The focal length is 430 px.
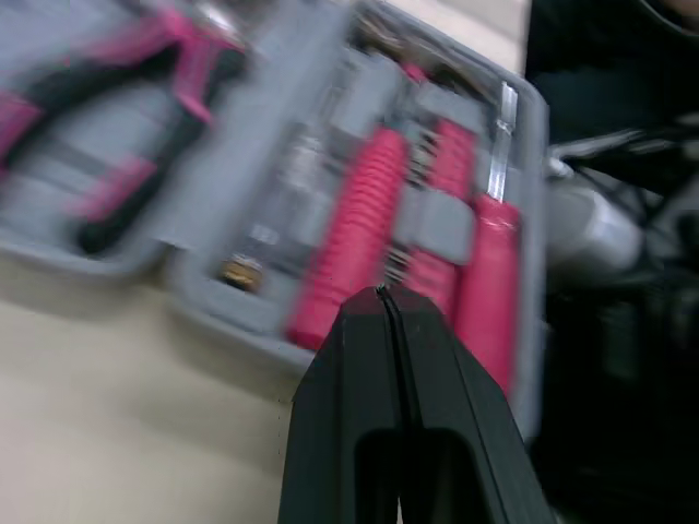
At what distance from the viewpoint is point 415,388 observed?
0.061 meters

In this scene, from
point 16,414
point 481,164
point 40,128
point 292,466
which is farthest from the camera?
point 481,164

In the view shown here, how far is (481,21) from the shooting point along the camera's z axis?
0.265 metres

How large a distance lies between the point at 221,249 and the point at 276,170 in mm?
34

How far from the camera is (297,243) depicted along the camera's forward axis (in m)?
0.131

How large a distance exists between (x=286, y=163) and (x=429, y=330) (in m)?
0.090

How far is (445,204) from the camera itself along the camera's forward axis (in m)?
0.161

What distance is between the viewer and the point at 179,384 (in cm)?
11.2

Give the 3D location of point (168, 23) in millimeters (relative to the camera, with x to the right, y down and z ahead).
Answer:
(-68, -90, 160)

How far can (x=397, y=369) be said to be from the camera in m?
0.066

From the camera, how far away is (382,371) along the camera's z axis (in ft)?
0.207

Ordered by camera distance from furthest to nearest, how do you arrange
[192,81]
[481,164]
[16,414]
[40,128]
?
[481,164]
[192,81]
[40,128]
[16,414]

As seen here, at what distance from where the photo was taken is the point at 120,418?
0.106 meters

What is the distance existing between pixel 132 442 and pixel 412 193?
118mm

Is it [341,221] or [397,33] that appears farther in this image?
[397,33]

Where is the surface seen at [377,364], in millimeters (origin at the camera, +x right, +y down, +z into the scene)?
(4, 15, 64)

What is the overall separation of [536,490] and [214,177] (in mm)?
117

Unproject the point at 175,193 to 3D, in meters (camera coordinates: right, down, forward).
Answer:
(-0.051, -0.021, 0.127)

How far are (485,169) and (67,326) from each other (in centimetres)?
16.0

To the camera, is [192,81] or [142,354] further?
[192,81]

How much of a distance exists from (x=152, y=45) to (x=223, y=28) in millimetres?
30

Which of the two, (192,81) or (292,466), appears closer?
(292,466)

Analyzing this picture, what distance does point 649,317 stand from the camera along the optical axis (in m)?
0.261
